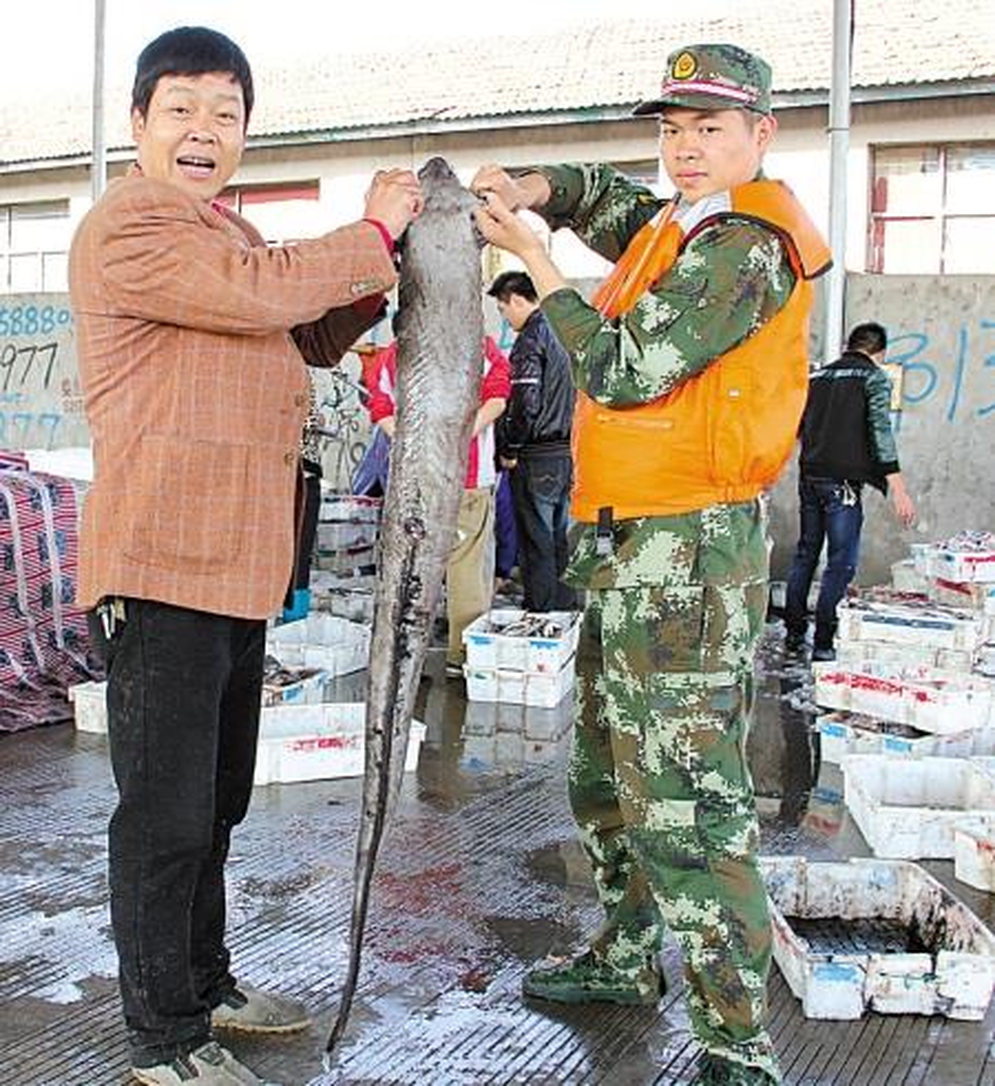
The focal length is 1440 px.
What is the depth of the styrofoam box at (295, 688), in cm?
675.4
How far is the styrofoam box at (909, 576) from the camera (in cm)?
1004.7
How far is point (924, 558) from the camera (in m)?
9.492
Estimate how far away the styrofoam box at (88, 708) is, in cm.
652.5
